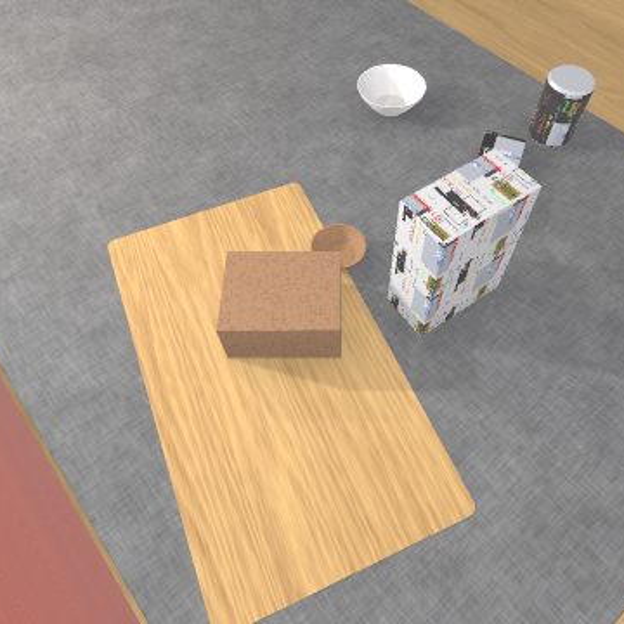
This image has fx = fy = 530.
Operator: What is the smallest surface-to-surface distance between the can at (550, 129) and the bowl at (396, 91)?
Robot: Roughly 7.3 in.
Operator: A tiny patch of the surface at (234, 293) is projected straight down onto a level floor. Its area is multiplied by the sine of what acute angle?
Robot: Roughly 90°.
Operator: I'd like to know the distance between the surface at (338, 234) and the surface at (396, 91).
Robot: Roughly 13.9 in.
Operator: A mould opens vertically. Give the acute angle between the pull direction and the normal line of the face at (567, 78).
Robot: Roughly 0°.
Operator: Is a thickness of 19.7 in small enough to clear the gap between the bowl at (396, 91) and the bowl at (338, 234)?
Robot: No.
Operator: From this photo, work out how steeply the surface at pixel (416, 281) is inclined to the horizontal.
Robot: Roughly 90°.
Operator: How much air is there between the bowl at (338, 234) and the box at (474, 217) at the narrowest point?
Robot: Roughly 2.4 in.
